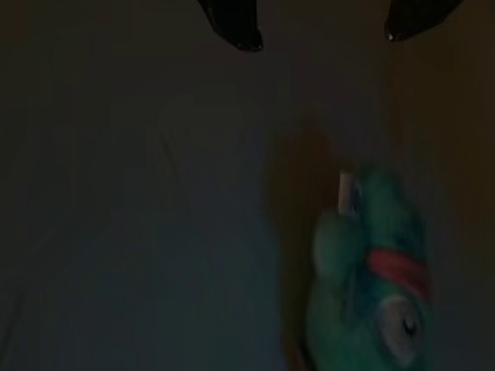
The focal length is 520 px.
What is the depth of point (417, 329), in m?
0.189
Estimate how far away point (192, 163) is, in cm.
18.4
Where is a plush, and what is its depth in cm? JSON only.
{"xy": [370, 305], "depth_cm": 18.4}
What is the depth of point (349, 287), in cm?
18.5
